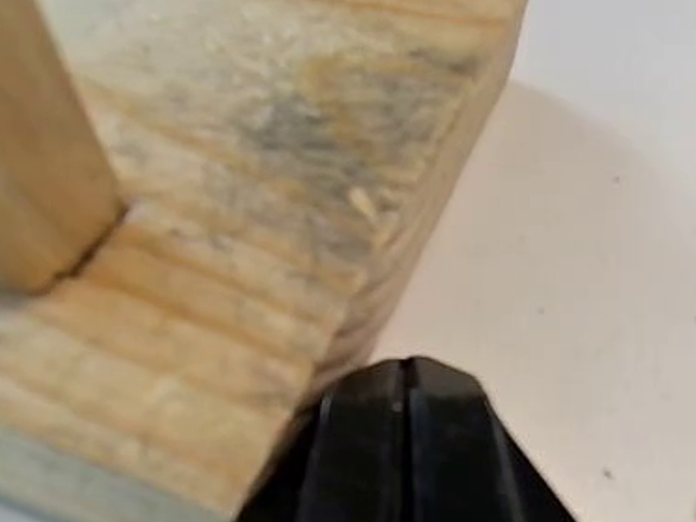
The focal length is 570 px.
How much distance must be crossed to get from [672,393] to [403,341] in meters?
0.05

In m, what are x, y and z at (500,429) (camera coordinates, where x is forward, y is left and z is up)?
(0.070, -0.020, -0.022)

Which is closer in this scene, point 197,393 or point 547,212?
point 197,393

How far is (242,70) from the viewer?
114 mm

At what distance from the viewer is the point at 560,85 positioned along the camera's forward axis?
6.57 inches

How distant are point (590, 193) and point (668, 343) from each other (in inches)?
1.70

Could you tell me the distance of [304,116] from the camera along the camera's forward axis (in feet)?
0.35

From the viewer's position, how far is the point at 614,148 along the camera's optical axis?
148mm

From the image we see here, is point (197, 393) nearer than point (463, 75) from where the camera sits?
Yes

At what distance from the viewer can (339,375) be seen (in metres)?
0.08

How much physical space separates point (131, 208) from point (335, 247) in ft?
0.10

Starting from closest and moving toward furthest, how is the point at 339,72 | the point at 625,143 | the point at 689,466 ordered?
1. the point at 689,466
2. the point at 339,72
3. the point at 625,143

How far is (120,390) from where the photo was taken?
7.1 cm

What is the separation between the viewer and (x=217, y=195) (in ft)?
0.30

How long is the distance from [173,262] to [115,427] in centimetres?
2.5

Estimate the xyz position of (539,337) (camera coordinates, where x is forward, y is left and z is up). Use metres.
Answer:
(0.107, -0.037, -0.015)

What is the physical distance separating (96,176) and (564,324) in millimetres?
84

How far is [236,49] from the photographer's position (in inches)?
4.69

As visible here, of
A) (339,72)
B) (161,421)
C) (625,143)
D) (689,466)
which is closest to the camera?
(161,421)

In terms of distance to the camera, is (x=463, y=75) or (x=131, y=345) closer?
(x=131, y=345)

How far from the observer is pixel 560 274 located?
118mm

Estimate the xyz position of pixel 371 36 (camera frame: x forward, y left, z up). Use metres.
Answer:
(0.126, -0.005, 0.045)

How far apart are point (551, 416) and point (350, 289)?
0.04 metres
